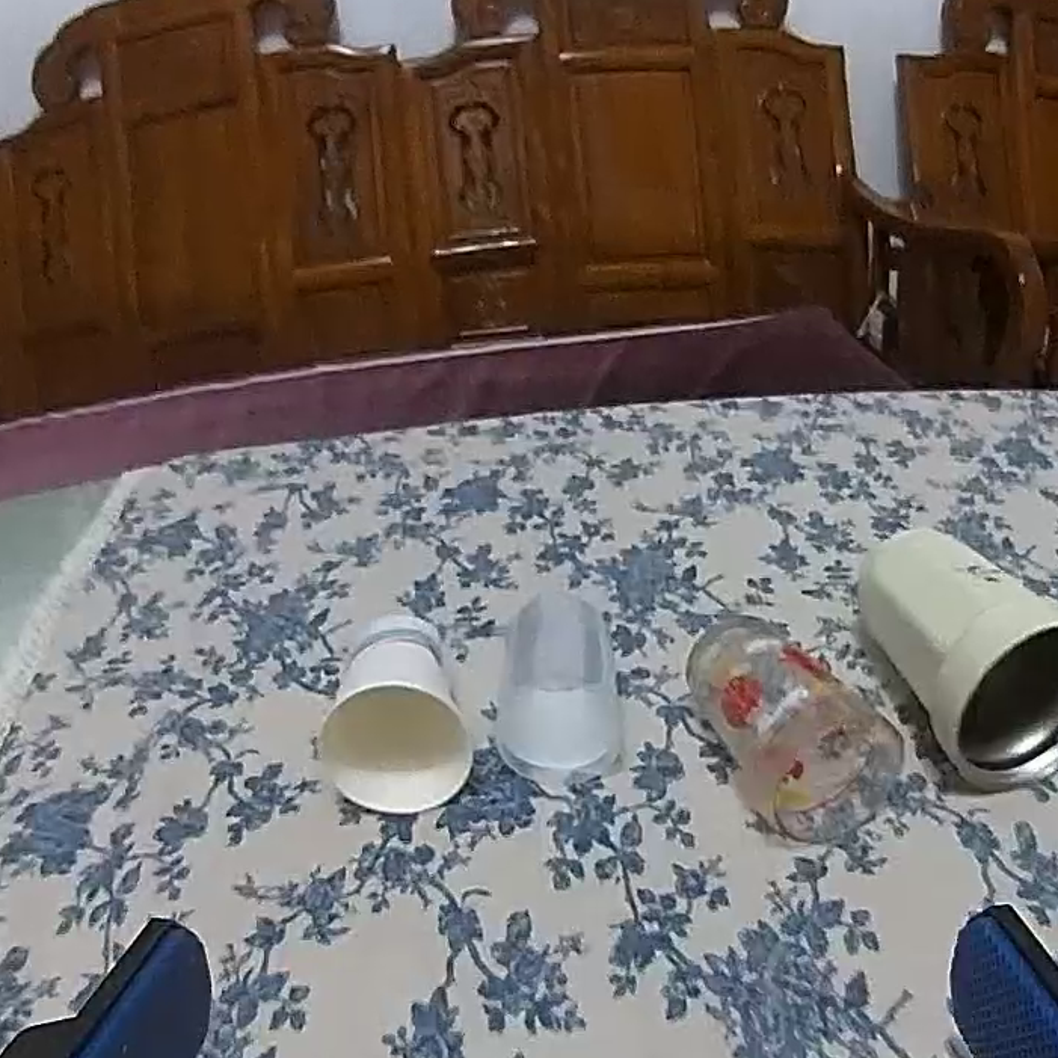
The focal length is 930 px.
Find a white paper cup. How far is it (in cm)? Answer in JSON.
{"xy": [396, 749], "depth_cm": 41.4}
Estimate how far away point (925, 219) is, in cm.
107.8
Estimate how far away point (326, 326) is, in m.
1.354
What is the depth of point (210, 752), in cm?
47.0
